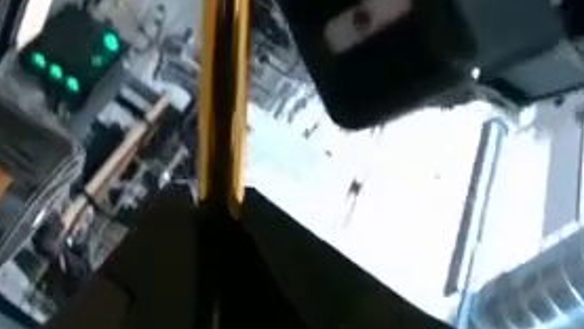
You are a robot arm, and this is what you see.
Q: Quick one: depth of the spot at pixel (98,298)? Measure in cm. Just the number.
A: 6.8
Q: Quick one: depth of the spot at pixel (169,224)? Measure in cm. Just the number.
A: 8.9
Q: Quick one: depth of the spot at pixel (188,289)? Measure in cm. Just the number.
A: 7.2
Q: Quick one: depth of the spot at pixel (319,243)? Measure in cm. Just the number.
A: 8.7
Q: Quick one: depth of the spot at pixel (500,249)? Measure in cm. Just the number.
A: 350.7
